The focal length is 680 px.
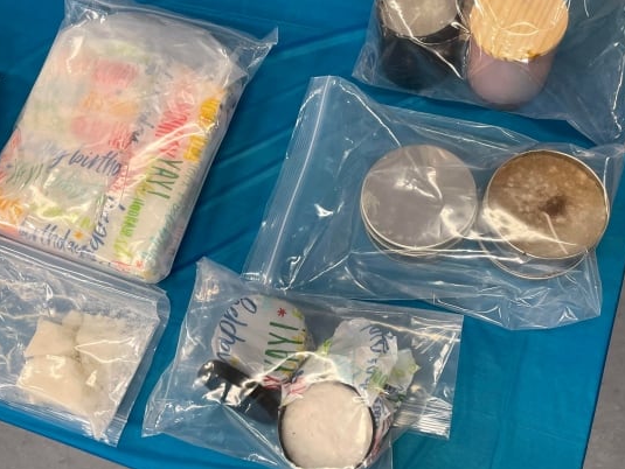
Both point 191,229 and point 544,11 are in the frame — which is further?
point 191,229

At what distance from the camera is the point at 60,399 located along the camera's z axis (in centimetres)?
86

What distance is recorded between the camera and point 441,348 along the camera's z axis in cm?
83

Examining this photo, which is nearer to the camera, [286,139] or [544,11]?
[544,11]

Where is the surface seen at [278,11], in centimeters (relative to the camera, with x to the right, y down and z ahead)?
(-5, -33, 101)

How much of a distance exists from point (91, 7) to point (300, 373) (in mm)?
635

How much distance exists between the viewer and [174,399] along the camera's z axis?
84 cm

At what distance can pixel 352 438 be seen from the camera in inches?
28.4

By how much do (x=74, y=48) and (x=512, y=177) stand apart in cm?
62

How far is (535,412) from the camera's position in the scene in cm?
82

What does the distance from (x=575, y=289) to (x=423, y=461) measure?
0.27 m

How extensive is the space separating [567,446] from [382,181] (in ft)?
1.24

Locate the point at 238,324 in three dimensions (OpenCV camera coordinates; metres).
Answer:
(-0.09, 0.11, 0.80)

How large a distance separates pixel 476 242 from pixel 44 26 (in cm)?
75

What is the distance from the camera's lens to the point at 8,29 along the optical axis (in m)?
1.07

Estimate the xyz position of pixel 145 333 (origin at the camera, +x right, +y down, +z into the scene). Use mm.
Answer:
(-221, 131, 890)

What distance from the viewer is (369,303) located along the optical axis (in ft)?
2.79

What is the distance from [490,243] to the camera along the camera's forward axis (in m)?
0.80

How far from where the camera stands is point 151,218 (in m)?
0.86

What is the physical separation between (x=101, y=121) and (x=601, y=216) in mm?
635
